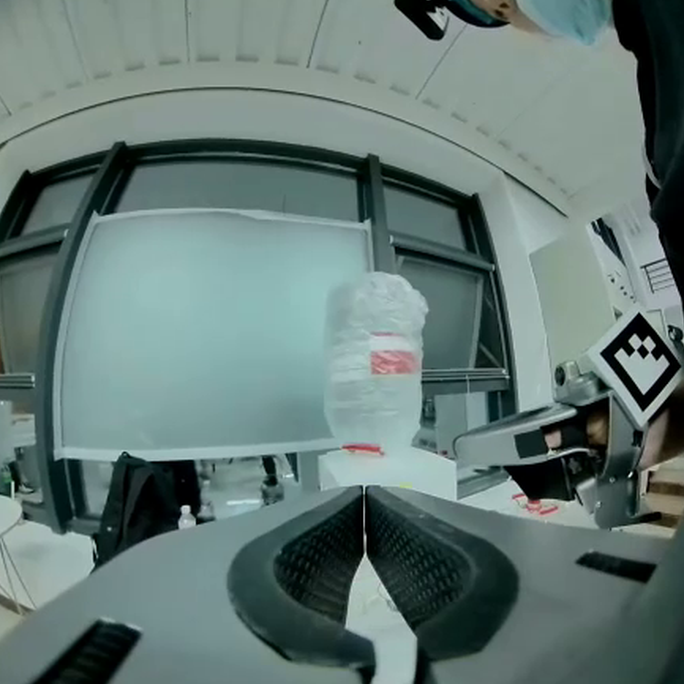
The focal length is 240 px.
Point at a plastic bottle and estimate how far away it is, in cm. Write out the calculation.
Pixel: (373, 316)
Endpoints: (368, 445), (379, 273)
Apparent span = sqrt((379 - 368)^2 + (445 - 273)^2) = 172 px
True span: about 46.0 cm
Distance from the camera = focal length * true span / apparent span = 240 * 46.0 / 172 = 64.2 cm
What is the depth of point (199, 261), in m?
1.077
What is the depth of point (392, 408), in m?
0.600
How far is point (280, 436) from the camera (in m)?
1.144
